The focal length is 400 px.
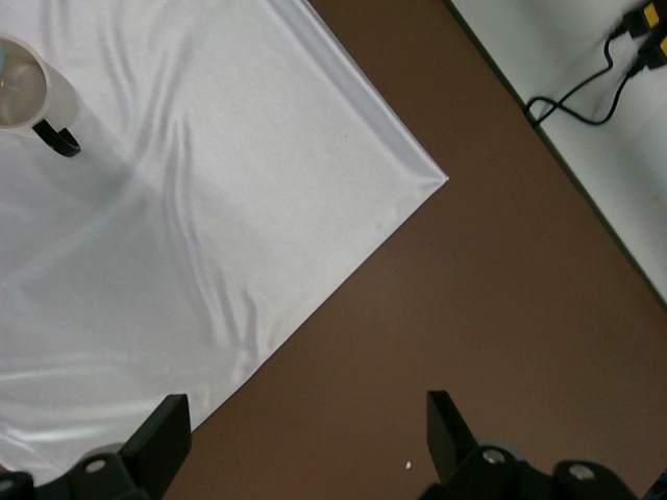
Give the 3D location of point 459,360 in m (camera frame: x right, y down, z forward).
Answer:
(0.200, 0.178, 0.654)

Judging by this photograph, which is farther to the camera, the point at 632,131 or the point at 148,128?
the point at 632,131

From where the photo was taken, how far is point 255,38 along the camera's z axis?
0.530 m

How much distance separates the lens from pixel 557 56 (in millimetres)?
589

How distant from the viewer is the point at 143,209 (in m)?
0.519

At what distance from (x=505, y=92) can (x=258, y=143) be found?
392mm

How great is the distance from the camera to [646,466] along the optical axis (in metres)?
0.772

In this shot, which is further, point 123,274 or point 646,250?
point 646,250

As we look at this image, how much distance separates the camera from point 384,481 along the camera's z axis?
64.4cm

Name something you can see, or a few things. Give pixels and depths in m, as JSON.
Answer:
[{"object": "mug", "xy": [26, 94], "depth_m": 0.467}]

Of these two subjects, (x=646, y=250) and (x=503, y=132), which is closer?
(x=503, y=132)

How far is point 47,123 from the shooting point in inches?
16.49

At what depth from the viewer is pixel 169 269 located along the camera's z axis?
0.534 metres

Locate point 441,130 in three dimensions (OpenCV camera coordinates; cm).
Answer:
(15.9, -18.3, 60.7)

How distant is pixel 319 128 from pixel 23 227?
0.393 metres

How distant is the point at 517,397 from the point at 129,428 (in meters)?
0.609

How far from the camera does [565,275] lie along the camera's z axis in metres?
0.686

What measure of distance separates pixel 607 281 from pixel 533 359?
195 mm
